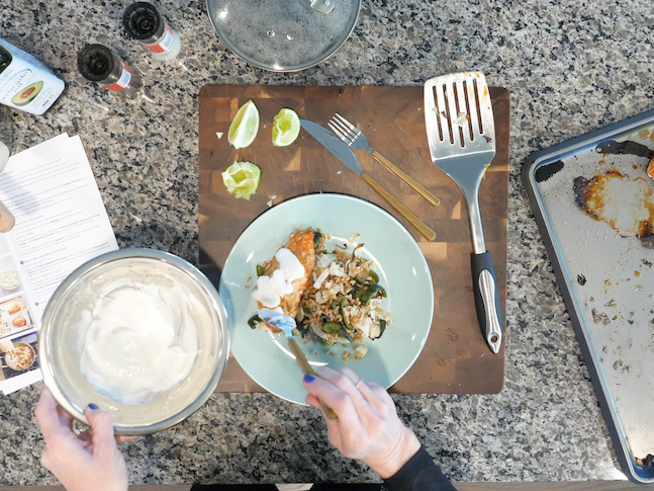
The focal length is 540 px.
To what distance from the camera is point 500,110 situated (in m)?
0.98

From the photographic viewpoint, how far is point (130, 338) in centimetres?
84

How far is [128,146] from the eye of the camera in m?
1.01

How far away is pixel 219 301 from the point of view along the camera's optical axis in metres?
0.82

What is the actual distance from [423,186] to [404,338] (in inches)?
10.8

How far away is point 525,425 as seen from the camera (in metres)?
1.03

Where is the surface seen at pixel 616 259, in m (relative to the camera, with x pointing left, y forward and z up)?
(-0.54, 1.00, -0.03)

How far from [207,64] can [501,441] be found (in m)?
0.91

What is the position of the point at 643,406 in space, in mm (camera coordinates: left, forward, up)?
(-601, 1007, -305)

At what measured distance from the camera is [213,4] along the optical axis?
954 mm

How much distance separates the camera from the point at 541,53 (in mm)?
1011

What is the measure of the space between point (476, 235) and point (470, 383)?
10.8 inches

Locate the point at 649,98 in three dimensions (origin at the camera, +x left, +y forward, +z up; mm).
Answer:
(-610, 1012, 277)

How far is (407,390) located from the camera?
3.27 ft

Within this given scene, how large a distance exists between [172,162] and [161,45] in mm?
205

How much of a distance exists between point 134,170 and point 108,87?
151mm

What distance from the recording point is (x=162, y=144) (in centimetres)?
101

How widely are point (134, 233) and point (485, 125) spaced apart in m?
0.67
